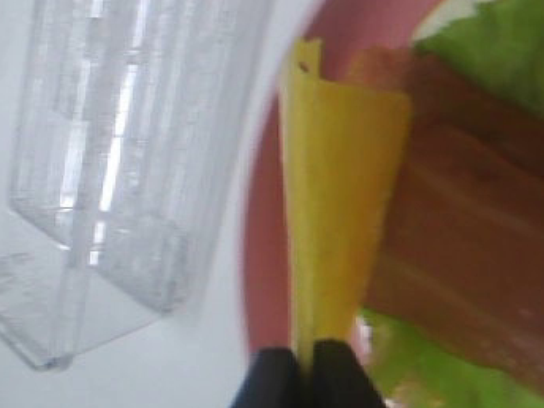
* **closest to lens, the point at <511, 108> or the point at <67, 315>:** the point at <511, 108>
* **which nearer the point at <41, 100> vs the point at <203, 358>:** the point at <203, 358>
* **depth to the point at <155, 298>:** 0.29 m
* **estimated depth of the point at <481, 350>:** 0.17 m
